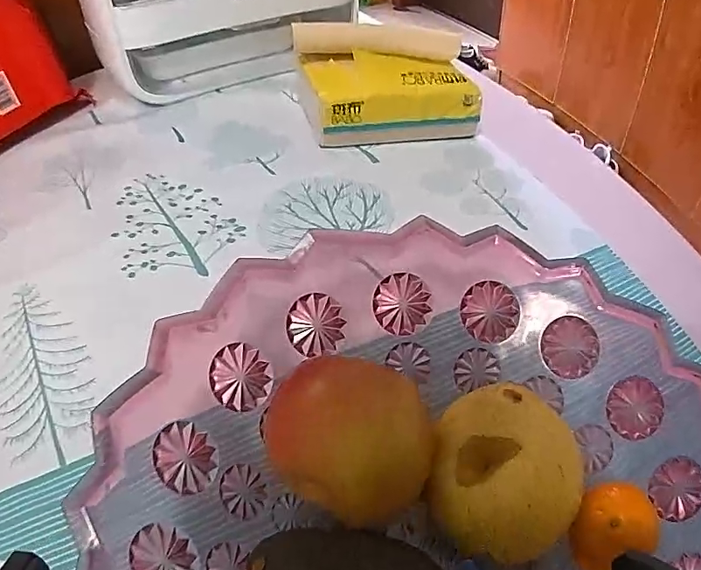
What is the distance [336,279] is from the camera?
24.4 cm

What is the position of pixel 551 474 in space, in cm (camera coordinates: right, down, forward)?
(7.6, 6.4, 17.9)

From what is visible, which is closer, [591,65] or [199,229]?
[199,229]

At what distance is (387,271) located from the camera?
0.819ft

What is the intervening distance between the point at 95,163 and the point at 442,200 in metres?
0.277

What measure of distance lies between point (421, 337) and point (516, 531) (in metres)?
0.104

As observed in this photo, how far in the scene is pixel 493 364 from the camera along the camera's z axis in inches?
9.85

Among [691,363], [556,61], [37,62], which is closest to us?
[691,363]

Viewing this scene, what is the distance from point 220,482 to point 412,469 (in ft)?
0.254

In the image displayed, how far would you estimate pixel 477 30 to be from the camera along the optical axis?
8.852 ft

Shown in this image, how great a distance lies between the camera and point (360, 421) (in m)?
0.173

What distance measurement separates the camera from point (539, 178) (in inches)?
16.19

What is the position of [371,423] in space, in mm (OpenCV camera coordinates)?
(8, 45, 173)

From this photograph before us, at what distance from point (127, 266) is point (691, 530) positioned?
0.343m

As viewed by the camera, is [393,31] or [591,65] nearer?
[393,31]

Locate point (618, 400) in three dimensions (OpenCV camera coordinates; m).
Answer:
(0.127, 0.046, 0.226)

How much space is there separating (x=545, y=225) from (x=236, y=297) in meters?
0.245

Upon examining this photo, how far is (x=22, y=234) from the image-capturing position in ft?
1.144

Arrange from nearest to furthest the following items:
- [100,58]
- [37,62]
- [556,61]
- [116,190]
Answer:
[116,190], [37,62], [100,58], [556,61]

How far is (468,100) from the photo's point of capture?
41.3 centimetres

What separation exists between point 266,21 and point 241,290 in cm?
34.8

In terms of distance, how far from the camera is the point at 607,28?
1.541 meters

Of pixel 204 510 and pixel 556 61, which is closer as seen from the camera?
pixel 204 510
